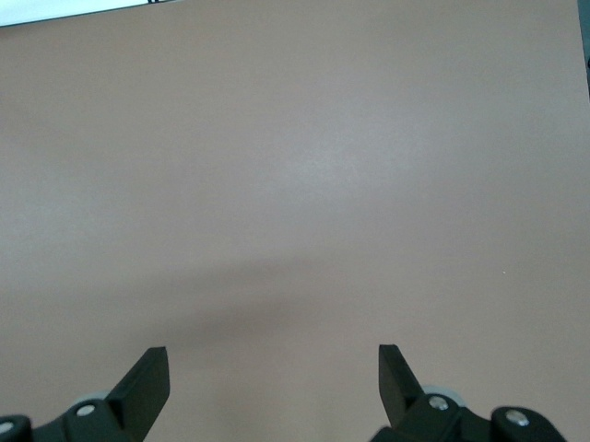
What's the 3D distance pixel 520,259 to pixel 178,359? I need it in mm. 663 millimetres
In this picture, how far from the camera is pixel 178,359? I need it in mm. 666 millimetres
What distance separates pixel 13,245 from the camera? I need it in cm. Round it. 66 centimetres
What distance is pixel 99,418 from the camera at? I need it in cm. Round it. 10 centimetres
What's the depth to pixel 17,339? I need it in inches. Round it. 26 inches
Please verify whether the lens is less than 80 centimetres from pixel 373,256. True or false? True
